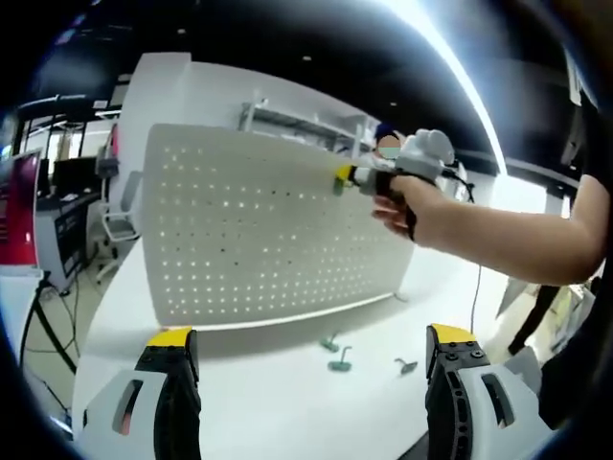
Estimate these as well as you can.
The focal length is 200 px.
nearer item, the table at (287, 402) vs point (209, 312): table at (287, 402)
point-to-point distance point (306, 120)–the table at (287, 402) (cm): 258
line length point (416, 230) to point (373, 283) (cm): 37
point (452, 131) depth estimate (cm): 292
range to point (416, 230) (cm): 22
